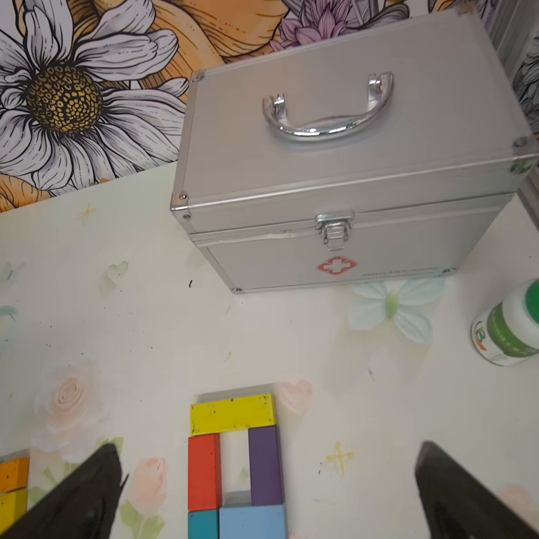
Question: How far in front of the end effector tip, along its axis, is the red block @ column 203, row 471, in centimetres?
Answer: Around 12.4cm

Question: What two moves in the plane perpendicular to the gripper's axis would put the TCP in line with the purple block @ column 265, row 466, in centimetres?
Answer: 0.4cm left, 19.2cm down

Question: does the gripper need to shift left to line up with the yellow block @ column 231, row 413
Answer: Yes

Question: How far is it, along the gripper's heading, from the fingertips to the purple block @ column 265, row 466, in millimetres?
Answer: Around 121mm

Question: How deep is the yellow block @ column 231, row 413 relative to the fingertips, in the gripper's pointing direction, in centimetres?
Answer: Around 16.0cm

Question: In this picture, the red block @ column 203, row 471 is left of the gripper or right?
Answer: Left

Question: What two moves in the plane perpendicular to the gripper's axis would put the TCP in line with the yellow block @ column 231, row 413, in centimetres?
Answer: 4.0cm left, 17.0cm down

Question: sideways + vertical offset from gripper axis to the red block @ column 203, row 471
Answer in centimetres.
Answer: 6.5cm left, 20.5cm down

